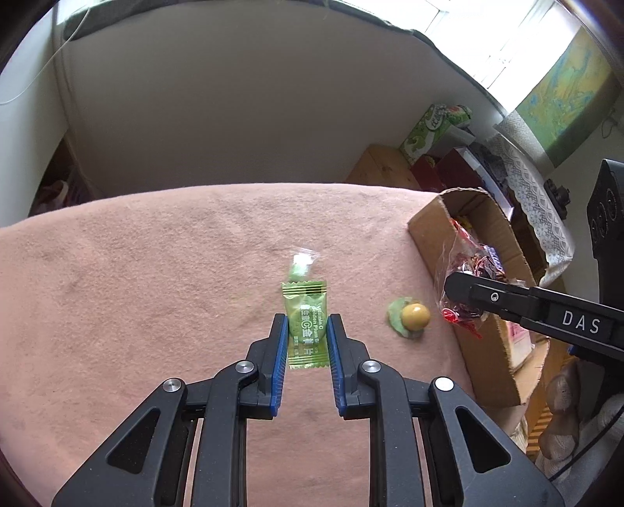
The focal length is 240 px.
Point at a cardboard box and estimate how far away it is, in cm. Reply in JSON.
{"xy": [433, 233], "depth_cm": 23.1}
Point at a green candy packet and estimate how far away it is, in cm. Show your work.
Location: (305, 323)
Endpoints: (303, 281), (309, 367)
Span in pixels = sqrt((309 - 303)^2 + (367 - 281)^2) = 86 px
Physical span ≈ 4.7 cm
Distance = focal length * physical span / span in pixels = 240 * 4.7 / 86 = 13.1 cm
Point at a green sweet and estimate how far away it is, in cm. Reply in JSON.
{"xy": [302, 261], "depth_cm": 19.6}
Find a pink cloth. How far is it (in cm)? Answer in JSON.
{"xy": [136, 296], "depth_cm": 15.1}
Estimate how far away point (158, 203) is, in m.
0.187
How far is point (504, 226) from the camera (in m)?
0.271
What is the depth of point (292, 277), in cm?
19.0
